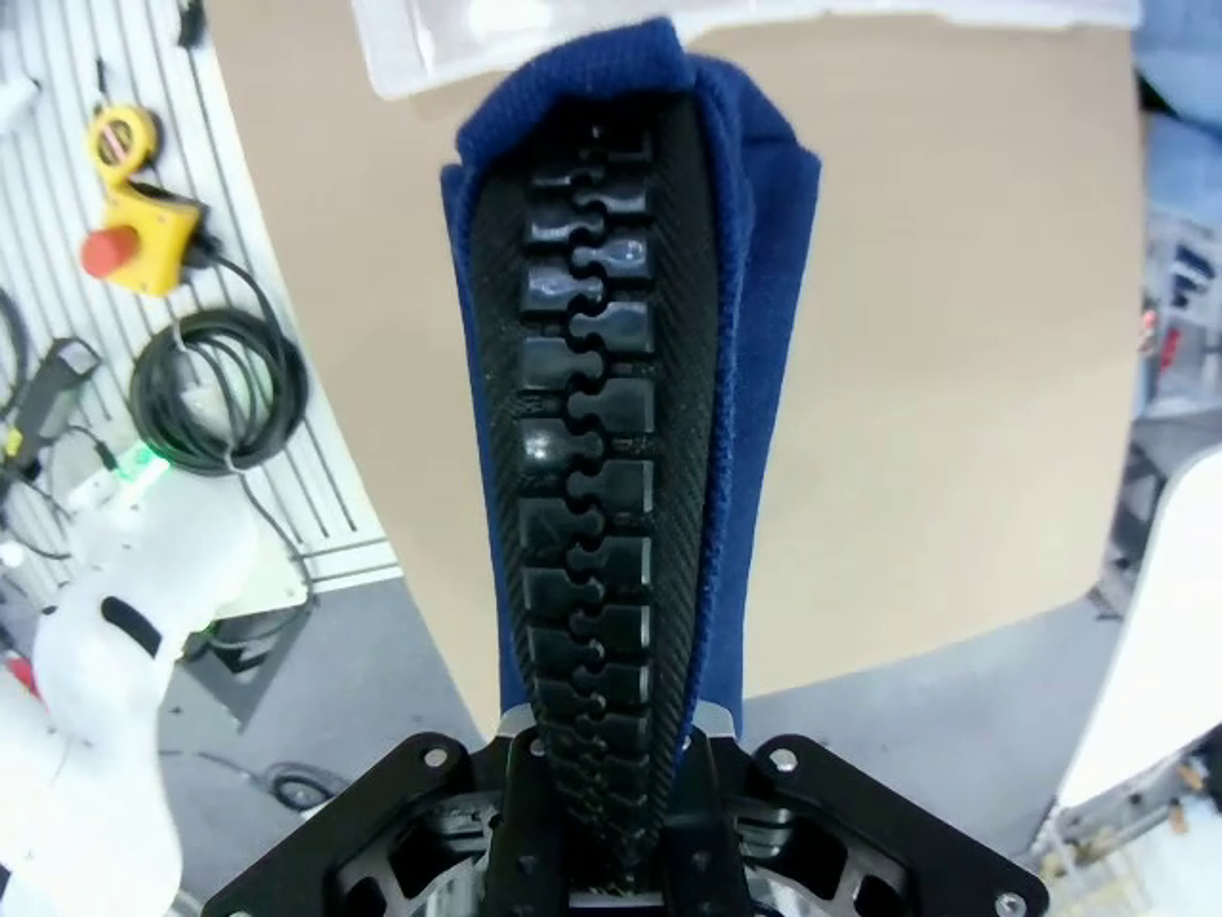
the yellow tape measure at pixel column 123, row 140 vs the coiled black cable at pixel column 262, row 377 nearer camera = yellow tape measure
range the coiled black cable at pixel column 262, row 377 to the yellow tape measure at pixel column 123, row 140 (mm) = 239
